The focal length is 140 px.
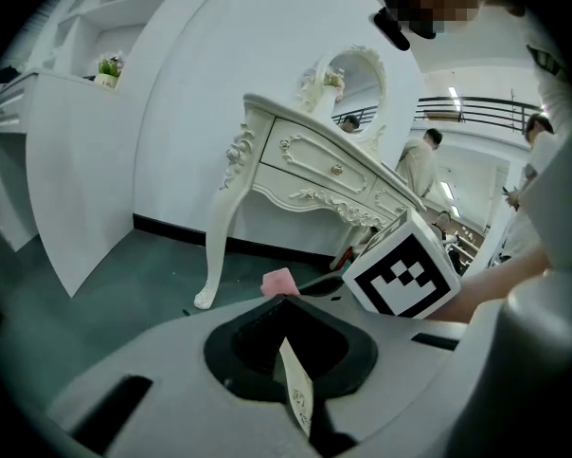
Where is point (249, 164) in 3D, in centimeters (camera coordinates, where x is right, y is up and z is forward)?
(-9.1, 16.2, 33.2)

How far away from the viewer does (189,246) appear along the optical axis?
793 millimetres

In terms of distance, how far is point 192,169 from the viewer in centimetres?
63.8

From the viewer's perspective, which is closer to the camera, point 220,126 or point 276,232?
point 220,126

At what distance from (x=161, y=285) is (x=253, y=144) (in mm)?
701

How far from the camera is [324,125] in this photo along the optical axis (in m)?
0.296

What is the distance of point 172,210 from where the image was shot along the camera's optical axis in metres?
0.703

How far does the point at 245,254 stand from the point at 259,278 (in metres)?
0.209

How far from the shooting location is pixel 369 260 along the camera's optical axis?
0.090 metres

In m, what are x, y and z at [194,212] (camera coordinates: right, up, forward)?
(-0.536, 0.092, 0.750)

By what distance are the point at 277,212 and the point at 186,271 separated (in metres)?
0.619

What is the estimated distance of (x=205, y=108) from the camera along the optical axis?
511mm

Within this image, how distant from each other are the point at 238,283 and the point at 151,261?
483mm

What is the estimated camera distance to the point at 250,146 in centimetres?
30.7

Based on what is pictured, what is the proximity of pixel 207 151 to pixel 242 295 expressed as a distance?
0.759m

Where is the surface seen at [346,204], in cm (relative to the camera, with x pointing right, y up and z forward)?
(20.6, 8.4, 46.6)

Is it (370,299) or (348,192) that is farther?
(348,192)

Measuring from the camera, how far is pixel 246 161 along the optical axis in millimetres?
325

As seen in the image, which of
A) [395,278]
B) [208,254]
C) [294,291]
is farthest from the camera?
[208,254]

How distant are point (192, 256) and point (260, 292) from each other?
0.444 meters

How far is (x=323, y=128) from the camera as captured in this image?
0.301 meters

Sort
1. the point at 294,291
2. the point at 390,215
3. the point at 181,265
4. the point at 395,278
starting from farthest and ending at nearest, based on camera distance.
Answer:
1. the point at 181,265
2. the point at 390,215
3. the point at 294,291
4. the point at 395,278

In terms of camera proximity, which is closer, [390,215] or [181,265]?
[390,215]
